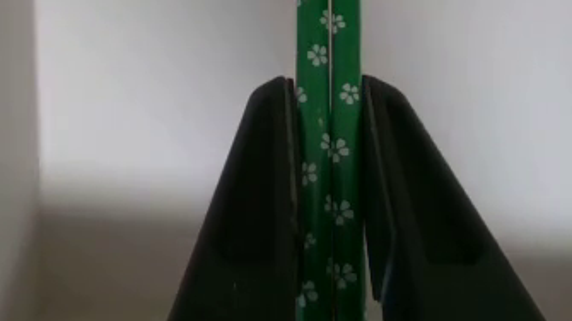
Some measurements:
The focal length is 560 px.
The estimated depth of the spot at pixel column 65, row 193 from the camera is 28.5 cm.
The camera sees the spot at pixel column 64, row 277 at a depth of 31.5 cm.
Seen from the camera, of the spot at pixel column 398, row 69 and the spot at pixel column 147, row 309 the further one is the spot at pixel column 147, row 309.
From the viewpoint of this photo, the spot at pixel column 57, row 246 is 30.4 cm away.
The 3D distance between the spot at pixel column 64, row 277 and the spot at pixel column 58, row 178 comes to 6.7 cm.
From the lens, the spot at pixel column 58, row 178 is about 27.9 cm away.
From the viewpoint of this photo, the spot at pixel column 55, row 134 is 26.3 cm away.
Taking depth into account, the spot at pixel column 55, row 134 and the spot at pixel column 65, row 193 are 3.7 cm apart.
